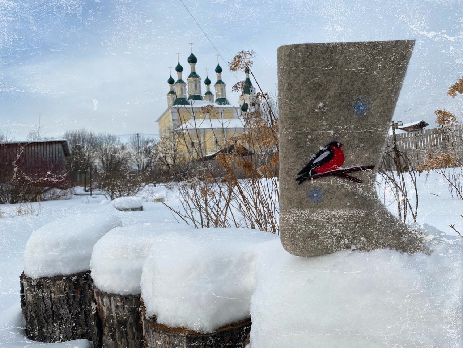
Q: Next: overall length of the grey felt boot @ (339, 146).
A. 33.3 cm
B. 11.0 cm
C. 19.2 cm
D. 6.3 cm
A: A
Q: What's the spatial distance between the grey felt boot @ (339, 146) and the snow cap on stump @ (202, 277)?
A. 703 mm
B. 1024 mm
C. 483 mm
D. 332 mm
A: D
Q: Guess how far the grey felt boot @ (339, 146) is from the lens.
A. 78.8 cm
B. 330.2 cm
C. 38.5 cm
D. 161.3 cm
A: A
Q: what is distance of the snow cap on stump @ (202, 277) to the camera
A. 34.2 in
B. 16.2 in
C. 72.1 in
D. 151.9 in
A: A
